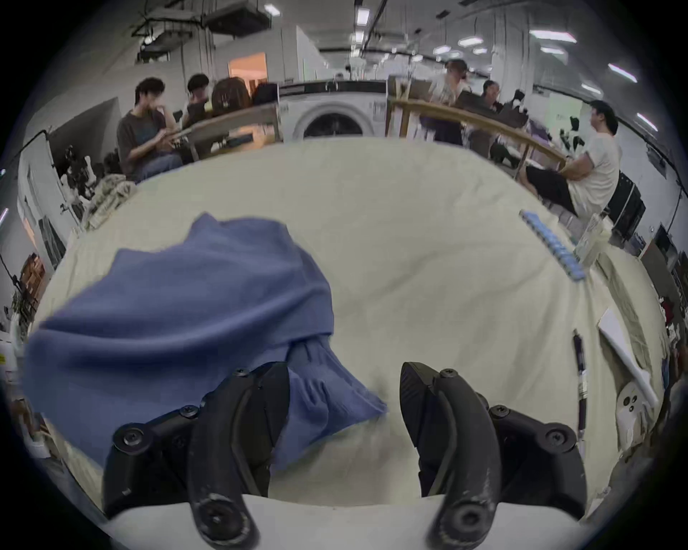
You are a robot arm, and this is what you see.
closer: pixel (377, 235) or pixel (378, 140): Pixel (377, 235)
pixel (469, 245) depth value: 244 mm
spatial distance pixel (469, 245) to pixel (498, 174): 511 mm
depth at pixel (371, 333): 169 mm
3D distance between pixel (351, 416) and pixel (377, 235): 204 mm
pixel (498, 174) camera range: 491 mm
